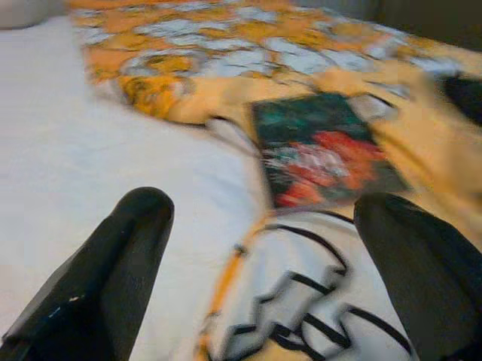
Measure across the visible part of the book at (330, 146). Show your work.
Physical size: about 13.5 cm
Endpoints: (261, 161), (372, 138)
Size in pixels = sqrt((372 - 261)^2 + (161 - 138)^2) = 113 px
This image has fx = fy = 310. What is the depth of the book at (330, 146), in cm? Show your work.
Distance = focal length * physical size / size in pixels = 310 * 13.5 / 113 = 37.0 cm
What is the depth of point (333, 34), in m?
0.783
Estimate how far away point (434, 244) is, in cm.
6.8
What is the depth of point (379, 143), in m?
0.350
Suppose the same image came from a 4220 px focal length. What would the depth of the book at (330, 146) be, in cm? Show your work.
Distance = focal length * physical size / size in pixels = 4220 * 13.5 / 113 = 504.2 cm
